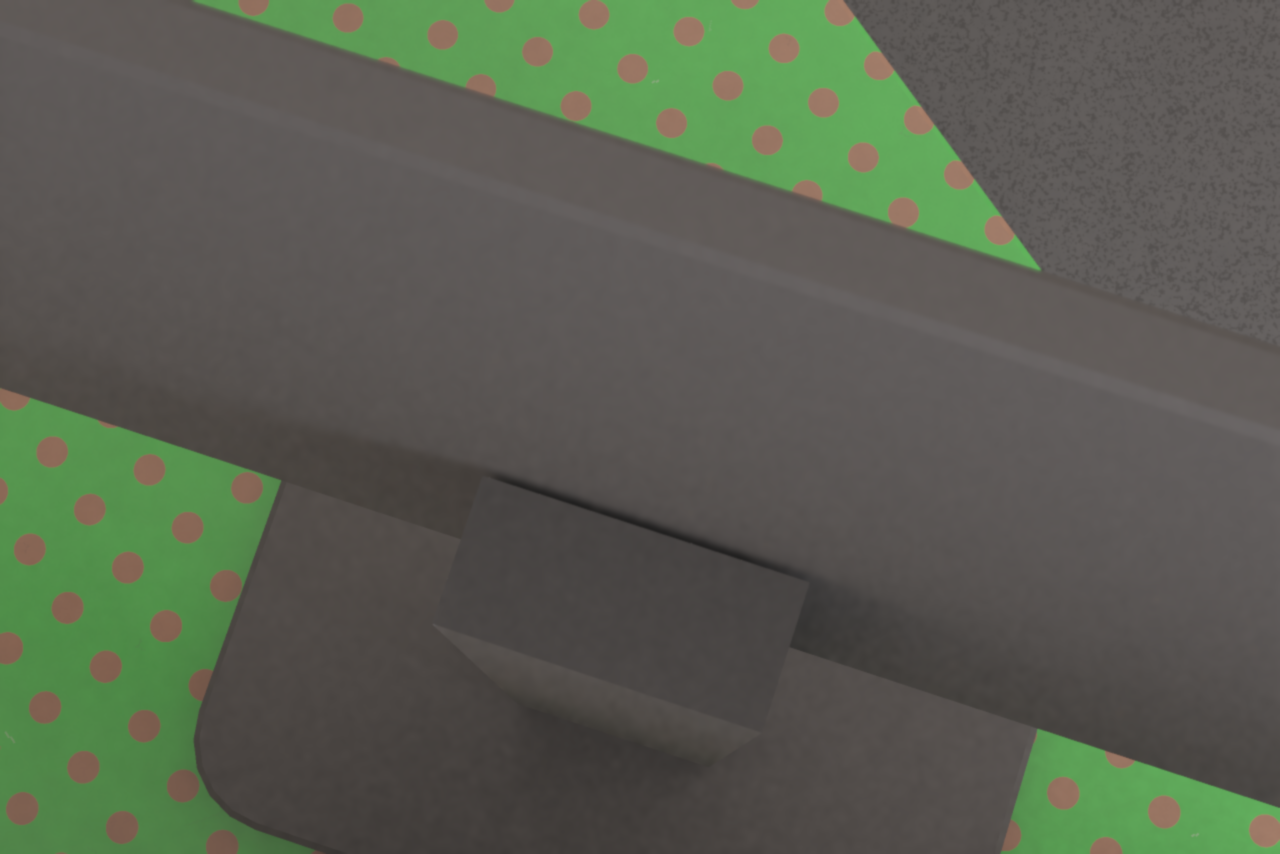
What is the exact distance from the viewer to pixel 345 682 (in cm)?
63.5

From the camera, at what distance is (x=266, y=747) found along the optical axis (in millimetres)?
632

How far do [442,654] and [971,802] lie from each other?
0.491 ft

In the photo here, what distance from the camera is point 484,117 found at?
0.634ft

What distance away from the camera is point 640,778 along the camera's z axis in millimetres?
631

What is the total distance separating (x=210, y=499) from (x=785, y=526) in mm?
355

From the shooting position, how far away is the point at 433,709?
63.4 cm

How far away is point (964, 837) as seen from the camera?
628 mm

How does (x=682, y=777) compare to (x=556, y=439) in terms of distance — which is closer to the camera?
(x=556, y=439)

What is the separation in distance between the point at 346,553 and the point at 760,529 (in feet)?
1.044

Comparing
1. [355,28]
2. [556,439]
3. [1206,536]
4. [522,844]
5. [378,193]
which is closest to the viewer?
[378,193]

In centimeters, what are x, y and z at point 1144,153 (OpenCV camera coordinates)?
(30.5, -16.6, 140.3)

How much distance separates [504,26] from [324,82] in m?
0.491

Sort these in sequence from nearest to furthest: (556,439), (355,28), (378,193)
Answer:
1. (378,193)
2. (556,439)
3. (355,28)

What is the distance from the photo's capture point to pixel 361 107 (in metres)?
0.193

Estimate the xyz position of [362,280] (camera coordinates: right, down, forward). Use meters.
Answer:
(-0.030, -0.016, 0.250)

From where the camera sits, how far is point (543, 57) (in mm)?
675

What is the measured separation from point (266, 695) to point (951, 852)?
0.628 feet

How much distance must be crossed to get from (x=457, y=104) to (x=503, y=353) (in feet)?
0.244

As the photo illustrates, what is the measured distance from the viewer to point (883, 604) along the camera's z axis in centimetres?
37.8

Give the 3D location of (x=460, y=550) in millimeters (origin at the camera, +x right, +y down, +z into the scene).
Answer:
(-29, 20, 370)

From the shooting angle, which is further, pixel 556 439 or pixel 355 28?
pixel 355 28

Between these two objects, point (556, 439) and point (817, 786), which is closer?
point (556, 439)
